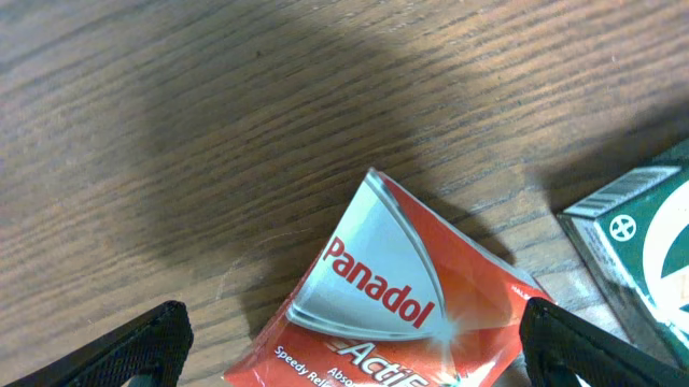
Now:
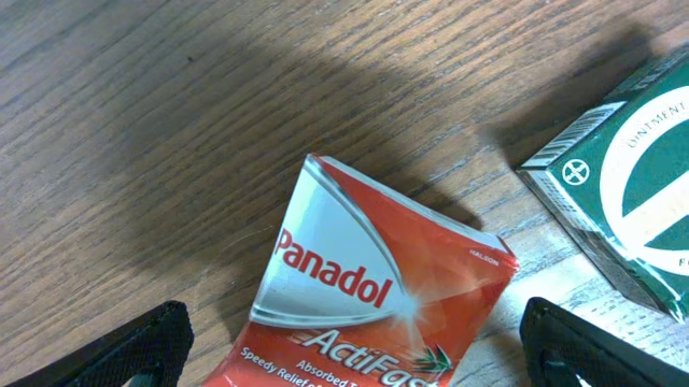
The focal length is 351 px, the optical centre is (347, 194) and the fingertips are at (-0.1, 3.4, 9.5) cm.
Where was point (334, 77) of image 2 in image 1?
[396, 95]
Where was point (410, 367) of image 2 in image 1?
out of view
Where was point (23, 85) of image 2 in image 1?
[87, 51]
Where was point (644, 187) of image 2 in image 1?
[687, 253]
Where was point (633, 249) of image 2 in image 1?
[665, 311]
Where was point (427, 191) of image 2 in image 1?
[467, 220]
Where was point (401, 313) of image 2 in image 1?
[437, 336]
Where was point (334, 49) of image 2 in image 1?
[401, 69]
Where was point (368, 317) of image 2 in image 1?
[406, 336]
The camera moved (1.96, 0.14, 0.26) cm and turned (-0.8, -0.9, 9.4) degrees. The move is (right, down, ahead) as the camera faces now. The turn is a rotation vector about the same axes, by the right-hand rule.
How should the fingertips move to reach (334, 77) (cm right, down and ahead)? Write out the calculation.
Same point in image 1: (396, 95)
Lens distortion: small
With the camera's turn undone = (396, 95) rotated by (0.8, 0.9, -9.4) degrees = (384, 82)
Parallax in x = 384 - 334 = 50 px
Pixels from centre = 384 - 347 = 37 px
Depth = (focal length * move right - pixels from centre * move ahead) / parallax = (351 * 1.96 - 37 * 0.26) / 50 = (687.96 - 9.62) / 50 = 678.34 / 50 = 13.6 cm
Right of the camera = (x - centre x) * depth / focal length = (334 - 347) * 13.6 / 351 = -0.5 cm
Down from the camera = (y - centre y) * depth / focal length = (77 - 194) * 13.6 / 351 = -4.5 cm
From the fingertips = (right, down, depth) - fingertips = (-0.5, -4.5, 13.6) - (-0.1, 3.4, 9.5) = (-0.4, -7.9, 4.1) cm
Would the fingertips close on that exact spot? no
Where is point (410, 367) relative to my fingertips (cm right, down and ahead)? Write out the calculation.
Same point in image 1: out of view, so can't triangulate
Depth by eye ~ 10.4 cm
Right of the camera = (x - centre x) * depth / focal length = (410 - 347) * 10.4 / 351 = 1.9 cm
Down from the camera = (y - centre y) * depth / focal length = (367 - 194) * 10.4 / 351 = 5.1 cm
From the fingertips = (right, down, depth) - fingertips = (1.9, 5.1, 10.4) - (-0.1, 3.4, 9.5) = (2.0, 1.7, 0.9) cm
Would the fingertips close on that exact spot? no
